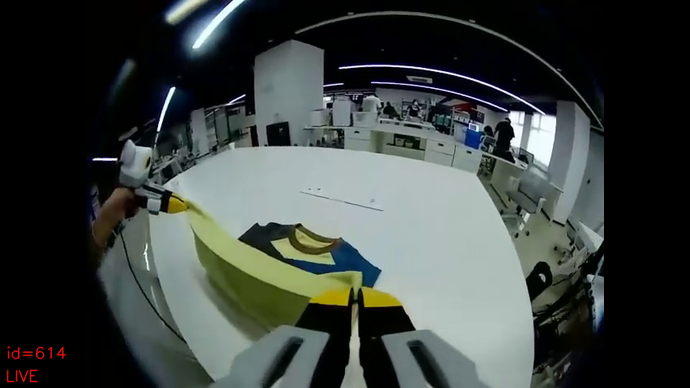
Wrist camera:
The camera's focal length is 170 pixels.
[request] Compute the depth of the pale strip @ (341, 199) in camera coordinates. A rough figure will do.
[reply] The camera is separated from the pale strip @ (341, 199) by 21 inches.
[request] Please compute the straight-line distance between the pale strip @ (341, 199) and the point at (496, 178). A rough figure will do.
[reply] The pale strip @ (341, 199) and the point at (496, 178) are 131 inches apart.
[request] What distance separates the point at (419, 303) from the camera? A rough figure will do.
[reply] Along the camera's viewing axis, the point at (419, 303) is 10 inches out.
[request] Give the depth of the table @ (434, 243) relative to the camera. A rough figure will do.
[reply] The depth of the table @ (434, 243) is 15 inches.
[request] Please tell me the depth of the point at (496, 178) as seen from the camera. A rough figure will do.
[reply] From where the picture was taken, the point at (496, 178) is about 92 inches away.
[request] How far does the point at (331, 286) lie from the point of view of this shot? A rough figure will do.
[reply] The depth at the point at (331, 286) is 5 inches.
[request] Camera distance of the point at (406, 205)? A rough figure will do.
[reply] The depth at the point at (406, 205) is 21 inches.
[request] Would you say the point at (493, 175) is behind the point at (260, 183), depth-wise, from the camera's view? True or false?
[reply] true
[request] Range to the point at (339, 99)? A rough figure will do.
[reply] The point at (339, 99) appears at a camera distance of 82 inches.
